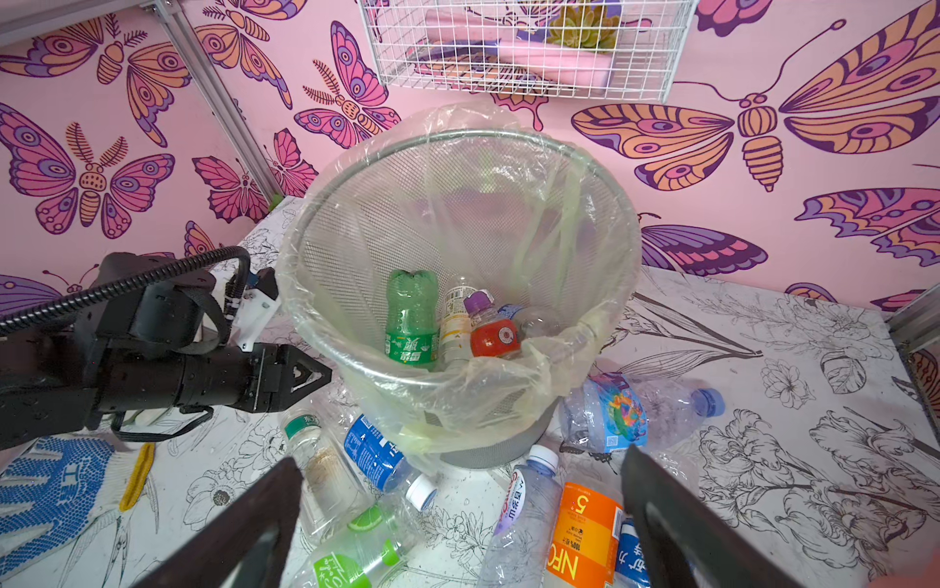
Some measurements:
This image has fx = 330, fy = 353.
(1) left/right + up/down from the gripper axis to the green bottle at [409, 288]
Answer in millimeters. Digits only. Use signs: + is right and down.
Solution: [-61, +78]
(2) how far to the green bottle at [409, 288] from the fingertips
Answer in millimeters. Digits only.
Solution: 287
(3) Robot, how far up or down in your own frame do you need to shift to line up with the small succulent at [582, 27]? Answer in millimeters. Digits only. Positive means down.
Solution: -148
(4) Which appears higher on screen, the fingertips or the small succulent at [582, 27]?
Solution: the small succulent at [582, 27]
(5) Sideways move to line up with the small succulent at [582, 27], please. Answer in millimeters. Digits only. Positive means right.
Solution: +101
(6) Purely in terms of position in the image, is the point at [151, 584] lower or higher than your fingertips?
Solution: lower
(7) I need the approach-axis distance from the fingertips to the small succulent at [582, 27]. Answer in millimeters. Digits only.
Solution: 284
